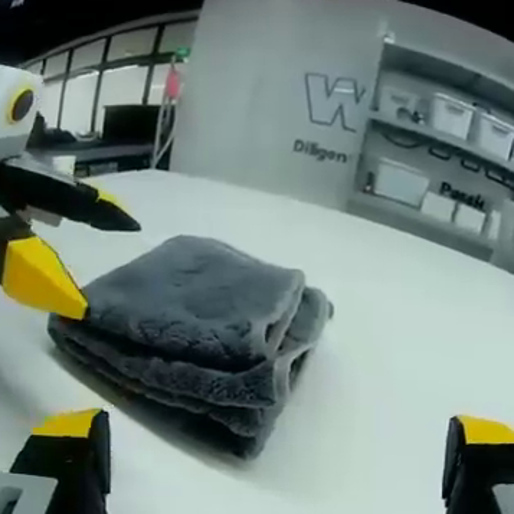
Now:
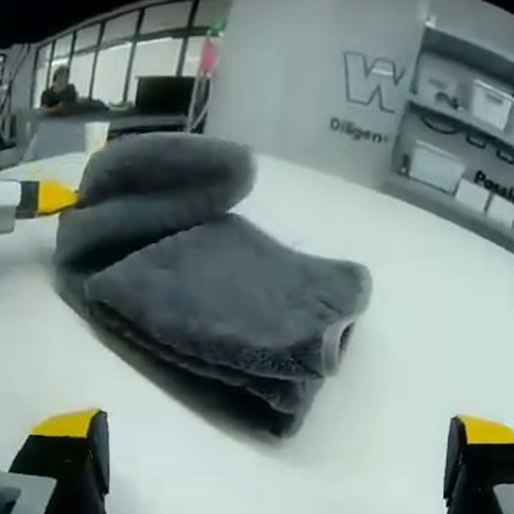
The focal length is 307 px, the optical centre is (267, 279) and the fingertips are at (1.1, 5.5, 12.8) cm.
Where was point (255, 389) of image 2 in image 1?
[216, 415]
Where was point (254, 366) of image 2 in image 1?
[212, 395]
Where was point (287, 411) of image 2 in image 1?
[247, 434]
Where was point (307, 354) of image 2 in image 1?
[259, 383]
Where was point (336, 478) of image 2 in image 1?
[303, 496]
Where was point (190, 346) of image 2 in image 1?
[155, 378]
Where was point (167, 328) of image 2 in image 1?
[134, 363]
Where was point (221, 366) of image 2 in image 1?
[183, 396]
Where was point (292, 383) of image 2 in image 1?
[250, 409]
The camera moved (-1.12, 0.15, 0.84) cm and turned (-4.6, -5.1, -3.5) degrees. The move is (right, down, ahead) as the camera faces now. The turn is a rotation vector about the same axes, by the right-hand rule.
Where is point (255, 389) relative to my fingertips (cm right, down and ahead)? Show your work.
Match in image 1: (216, 415)
Lens distortion: too large to triangulate
Depth by eye: about 14.8 cm
Right of the camera: about -0.6 cm
Down from the camera: about 5.6 cm
Offset = (right, down, depth) - fingertips = (-0.6, 5.6, 14.8) - (1.1, 5.5, 12.8) = (-1.7, 0.1, 2.0) cm
Between the fingers? no
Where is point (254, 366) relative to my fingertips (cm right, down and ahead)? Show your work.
Match in image 1: (212, 395)
Lens distortion: too large to triangulate
Depth by eye: about 14.1 cm
Right of the camera = (x - centre x) * depth / focal length = (254 - 267) * 14.1 / 307 = -0.6 cm
Down from the camera = (y - centre y) * depth / focal length = (366 - 279) * 14.1 / 307 = 4.0 cm
Offset = (right, down, depth) - fingertips = (-0.6, 4.0, 14.1) - (1.1, 5.5, 12.8) = (-1.7, -1.5, 1.3) cm
Between the fingers? maybe
